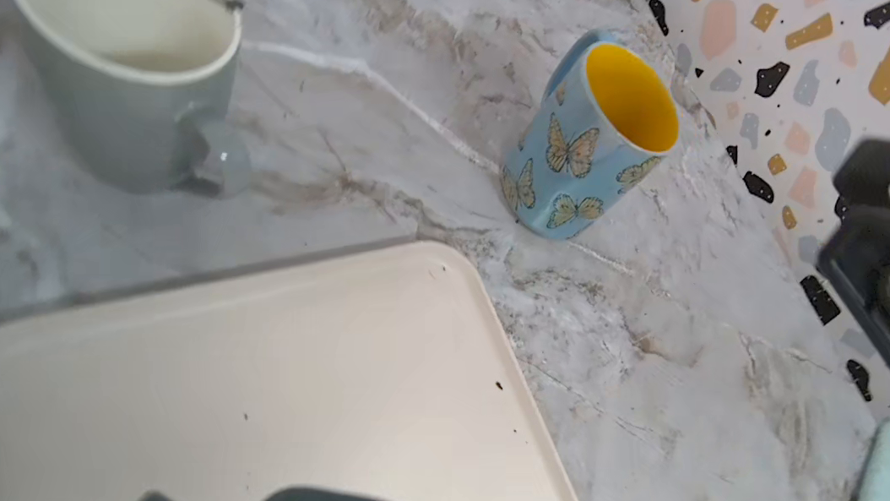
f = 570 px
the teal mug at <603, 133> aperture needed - 8.2 centimeters.
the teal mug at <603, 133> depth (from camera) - 35.9 centimeters.
